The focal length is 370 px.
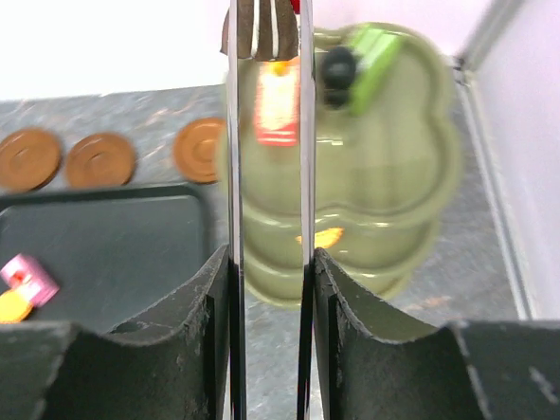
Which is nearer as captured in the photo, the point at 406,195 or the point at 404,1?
the point at 406,195

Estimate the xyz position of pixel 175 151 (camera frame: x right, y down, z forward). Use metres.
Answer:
(-0.161, -0.090, 0.571)

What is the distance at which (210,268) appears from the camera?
4.67 inches

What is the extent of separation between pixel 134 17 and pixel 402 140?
0.446 m

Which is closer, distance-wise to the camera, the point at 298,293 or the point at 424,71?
the point at 424,71

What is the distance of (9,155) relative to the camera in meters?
0.581

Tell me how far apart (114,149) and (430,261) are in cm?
49.9

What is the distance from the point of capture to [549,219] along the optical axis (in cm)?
48.0

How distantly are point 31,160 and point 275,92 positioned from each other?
0.493 meters

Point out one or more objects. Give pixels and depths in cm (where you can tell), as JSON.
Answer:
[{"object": "brown striped cake", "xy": [261, 26]}, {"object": "tiered green stand", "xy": [392, 164], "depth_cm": 27.6}, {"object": "pink-red cake", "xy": [277, 107], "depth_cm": 26.8}]

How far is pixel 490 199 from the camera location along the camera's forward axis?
53.8 cm

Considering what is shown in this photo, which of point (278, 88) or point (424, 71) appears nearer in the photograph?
point (278, 88)

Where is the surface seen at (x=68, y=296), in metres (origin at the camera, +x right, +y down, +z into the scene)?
(-0.295, 0.120, 0.511)

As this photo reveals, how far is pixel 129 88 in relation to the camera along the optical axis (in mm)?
625

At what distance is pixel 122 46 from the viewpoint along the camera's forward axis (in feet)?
1.873

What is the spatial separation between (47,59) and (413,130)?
1.917ft

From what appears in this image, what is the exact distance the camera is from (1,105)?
622 mm

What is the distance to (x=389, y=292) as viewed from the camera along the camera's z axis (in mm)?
486
